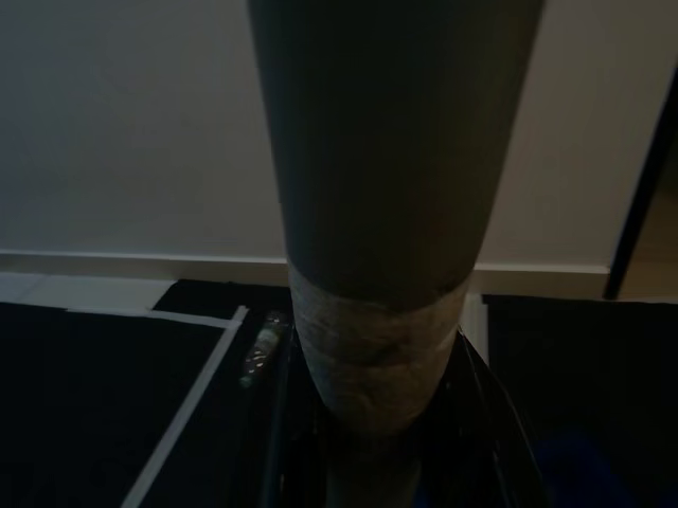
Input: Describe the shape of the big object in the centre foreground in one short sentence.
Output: It looks like a rounded column that narrows towards the bottom.
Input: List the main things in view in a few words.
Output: dark column with pale band, light wall, baseboard, black floor covering, pale strips, small shiny clear item
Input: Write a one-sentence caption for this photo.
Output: A dim wrist-camera view shows a thick, dark column with a pale wrapped band in front of a plain wall and a black floor covering.
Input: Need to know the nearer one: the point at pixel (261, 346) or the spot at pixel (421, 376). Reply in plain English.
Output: That's the spot at pixel (421, 376).
